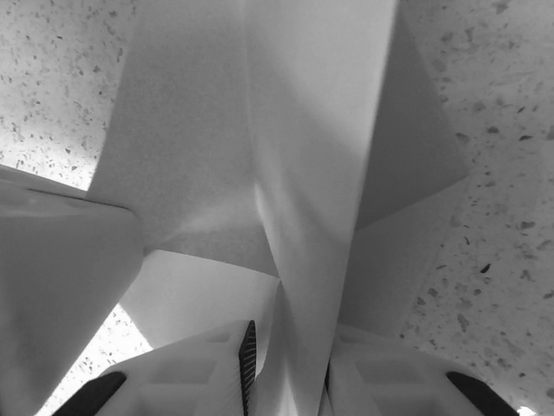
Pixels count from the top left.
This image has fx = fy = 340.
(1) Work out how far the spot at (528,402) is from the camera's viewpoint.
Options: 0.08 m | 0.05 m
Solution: 0.08 m
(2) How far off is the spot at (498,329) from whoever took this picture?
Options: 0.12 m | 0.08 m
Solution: 0.08 m
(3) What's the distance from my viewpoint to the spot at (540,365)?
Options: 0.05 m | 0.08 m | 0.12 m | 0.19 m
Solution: 0.08 m
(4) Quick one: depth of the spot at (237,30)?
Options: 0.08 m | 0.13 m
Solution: 0.08 m
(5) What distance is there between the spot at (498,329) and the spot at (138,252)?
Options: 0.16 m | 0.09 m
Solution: 0.09 m
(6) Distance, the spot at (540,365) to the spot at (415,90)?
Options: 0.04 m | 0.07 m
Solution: 0.07 m
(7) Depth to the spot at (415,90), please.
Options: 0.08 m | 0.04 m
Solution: 0.08 m
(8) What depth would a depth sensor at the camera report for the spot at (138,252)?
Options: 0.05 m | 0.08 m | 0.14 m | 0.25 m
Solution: 0.08 m
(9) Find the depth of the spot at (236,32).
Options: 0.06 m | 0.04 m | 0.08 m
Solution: 0.08 m
